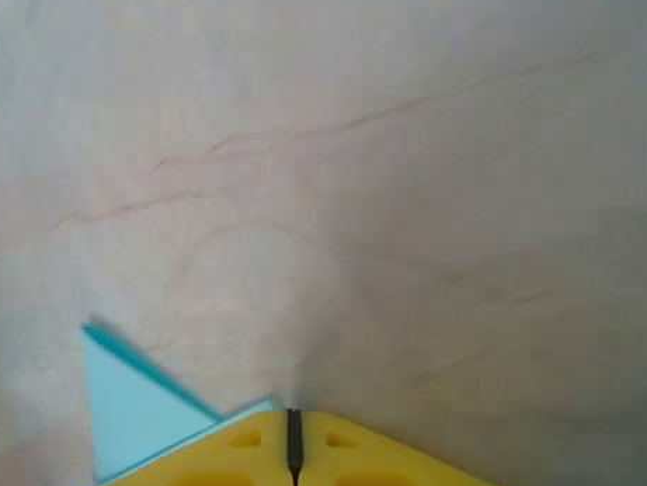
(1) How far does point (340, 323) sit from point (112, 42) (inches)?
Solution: About 2.6 in
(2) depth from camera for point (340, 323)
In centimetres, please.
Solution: About 8.4 cm
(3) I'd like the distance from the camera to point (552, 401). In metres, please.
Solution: About 0.067 m
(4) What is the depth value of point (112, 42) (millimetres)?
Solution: About 99 mm
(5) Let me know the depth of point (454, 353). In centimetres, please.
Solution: About 7.3 cm
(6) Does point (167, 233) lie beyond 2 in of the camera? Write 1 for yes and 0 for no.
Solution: 1
